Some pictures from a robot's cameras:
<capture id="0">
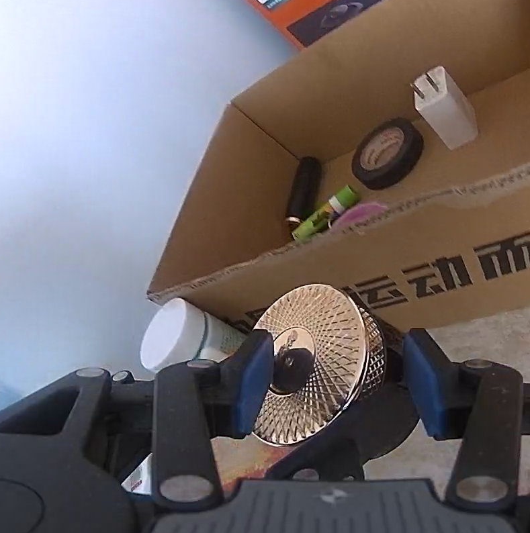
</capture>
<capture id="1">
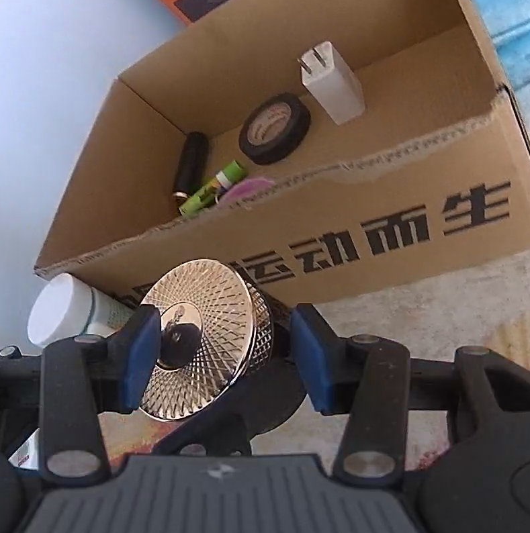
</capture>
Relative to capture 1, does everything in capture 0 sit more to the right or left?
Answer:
right
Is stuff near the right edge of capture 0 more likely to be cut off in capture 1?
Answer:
no
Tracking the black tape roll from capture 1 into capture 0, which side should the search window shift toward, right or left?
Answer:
right
